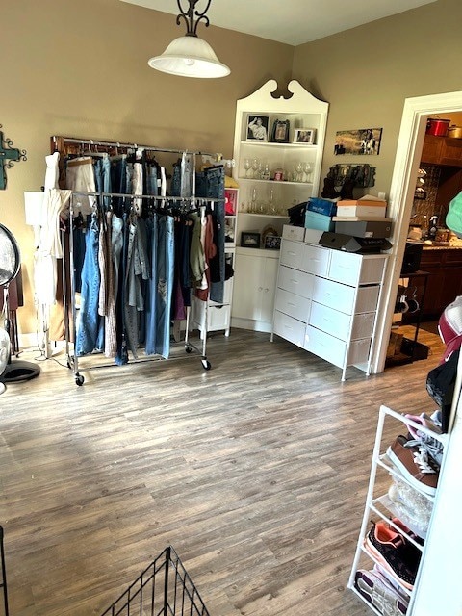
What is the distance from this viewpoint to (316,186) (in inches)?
179

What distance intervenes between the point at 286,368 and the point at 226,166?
2.00 meters

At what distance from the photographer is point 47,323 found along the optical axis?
374 centimetres

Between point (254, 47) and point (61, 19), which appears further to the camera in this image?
point (254, 47)

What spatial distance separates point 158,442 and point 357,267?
2.02 m

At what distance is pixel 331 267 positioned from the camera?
12.7ft

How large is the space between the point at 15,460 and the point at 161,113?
3.12m

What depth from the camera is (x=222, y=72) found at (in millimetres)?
2418

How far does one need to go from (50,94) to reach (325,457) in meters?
3.40

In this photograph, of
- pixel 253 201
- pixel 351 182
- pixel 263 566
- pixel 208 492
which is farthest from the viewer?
pixel 253 201

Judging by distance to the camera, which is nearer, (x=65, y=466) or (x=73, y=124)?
(x=65, y=466)

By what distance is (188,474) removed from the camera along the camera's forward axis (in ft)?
8.29

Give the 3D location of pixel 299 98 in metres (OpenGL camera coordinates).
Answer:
(0.66, 2.00, -4.38)

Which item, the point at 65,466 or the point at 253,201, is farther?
the point at 253,201

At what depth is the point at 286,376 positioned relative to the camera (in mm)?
3881

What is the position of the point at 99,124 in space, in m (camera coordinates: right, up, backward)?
(-1.12, 1.56, -3.91)

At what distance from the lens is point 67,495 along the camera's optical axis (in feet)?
7.54

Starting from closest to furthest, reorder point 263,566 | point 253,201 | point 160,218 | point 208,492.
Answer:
1. point 263,566
2. point 208,492
3. point 160,218
4. point 253,201

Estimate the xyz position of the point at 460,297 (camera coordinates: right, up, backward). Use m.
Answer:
(0.80, 0.04, -1.60)

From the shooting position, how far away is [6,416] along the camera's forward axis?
297 cm

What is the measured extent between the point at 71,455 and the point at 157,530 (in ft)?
2.55

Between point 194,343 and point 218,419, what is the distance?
1451mm

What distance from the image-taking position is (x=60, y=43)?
3.60 m
